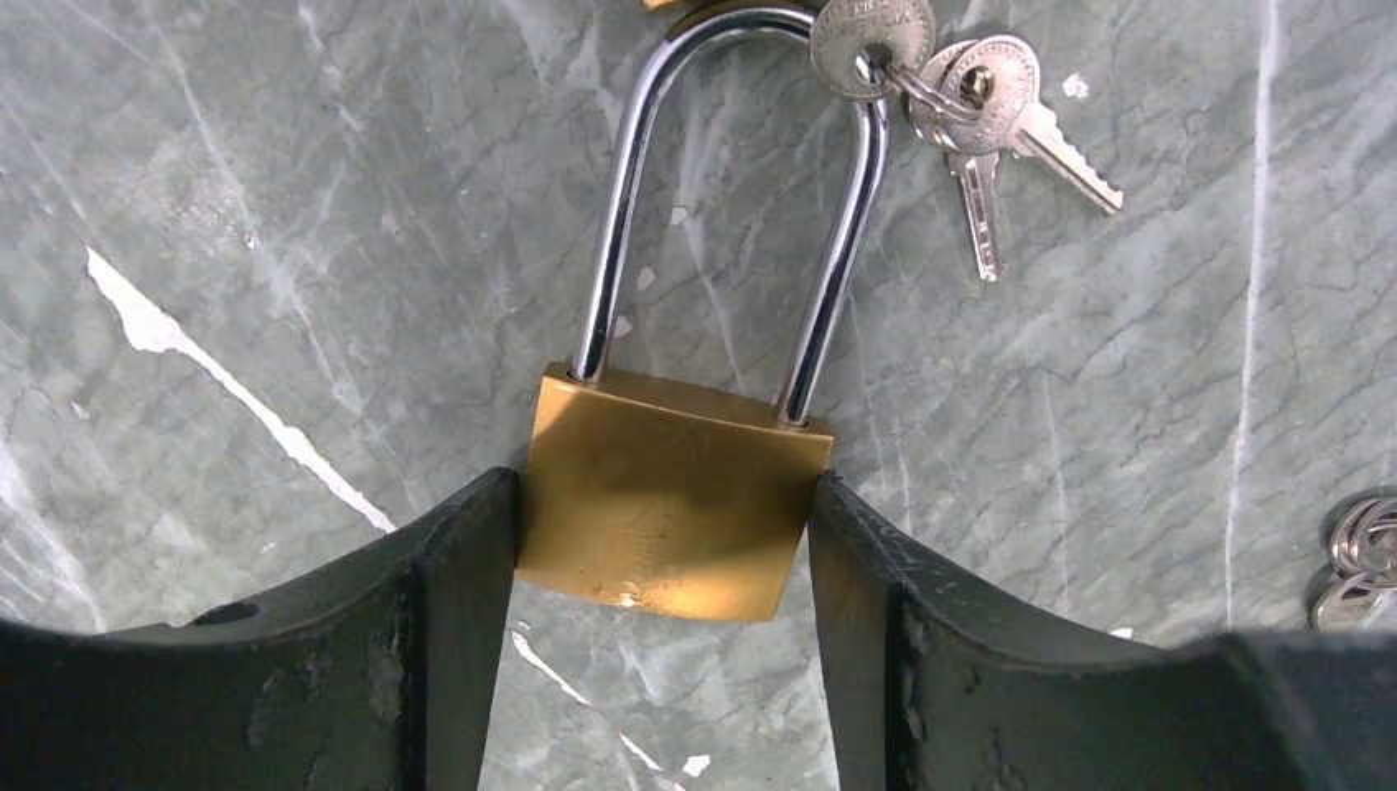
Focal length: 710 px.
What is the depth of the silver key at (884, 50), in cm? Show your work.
Real size: about 1.9 cm
Opposite edges: (811, 50), (929, 50)
Size in pixels = 929 - 811 = 118 px
Distance = focal length * real size / size in pixels = 710 * 1.9 / 118 = 11.4 cm
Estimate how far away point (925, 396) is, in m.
0.148
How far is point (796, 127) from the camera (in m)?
0.127
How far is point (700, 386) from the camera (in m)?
0.146
